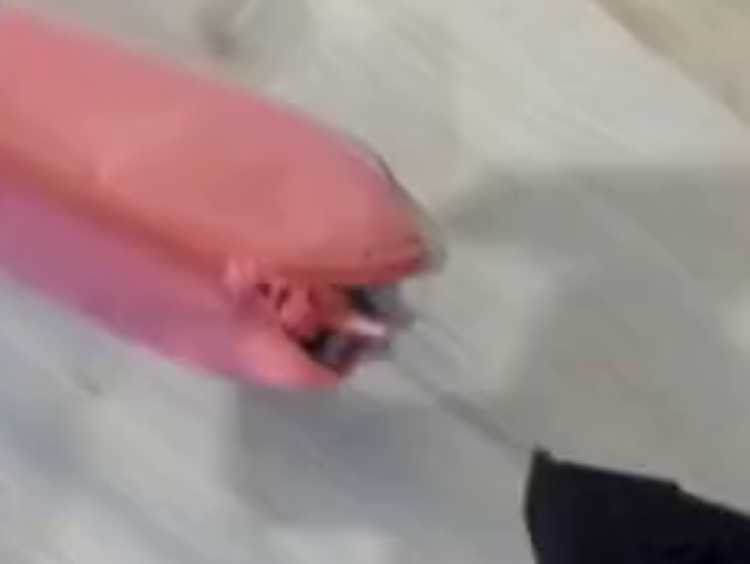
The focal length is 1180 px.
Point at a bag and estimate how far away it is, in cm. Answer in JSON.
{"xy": [152, 194], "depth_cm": 33.8}
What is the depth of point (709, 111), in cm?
39.0
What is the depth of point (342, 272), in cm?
33.9
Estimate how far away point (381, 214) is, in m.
0.34
